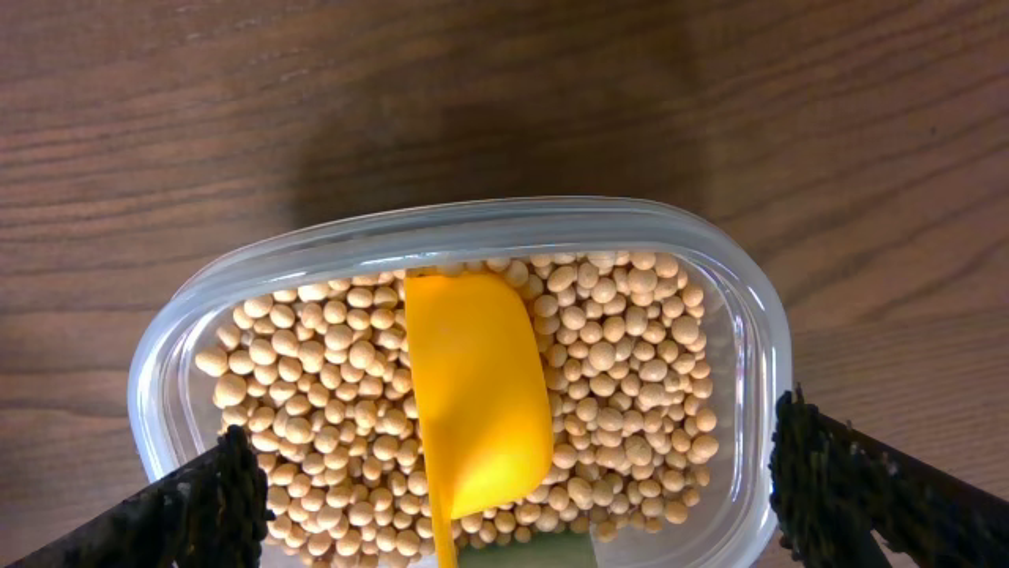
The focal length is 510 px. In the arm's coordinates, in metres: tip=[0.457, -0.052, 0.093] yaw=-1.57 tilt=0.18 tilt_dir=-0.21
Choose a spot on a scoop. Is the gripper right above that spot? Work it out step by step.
Scoop: at (475, 355)
Spot straight below the gripper: (494, 381)
Gap right in the picture ≈ -0.005 m
Gap up in the picture ≈ 0.007 m
Picture right, in the arm's axes = (cos(yaw), sin(yaw)) = (cos(-1.57), sin(-1.57)) = (0.001, -1.000)
Picture up, in the arm's axes = (-sin(yaw), cos(yaw)) = (1.000, 0.001)
Move = gap right * picture right + gap up * picture up = -0.005 * (0.001, -1.000) + 0.007 * (1.000, 0.001) = (0.007, 0.005) m
Target = tip + move = (0.457, -0.052) + (0.007, 0.005) = (0.464, -0.047) m
Length of the move = sqrt(0.007^2 + 0.005^2) = 0.009 m
Lined up (within 0.02 m)? 0.009 < 0.02, so yes
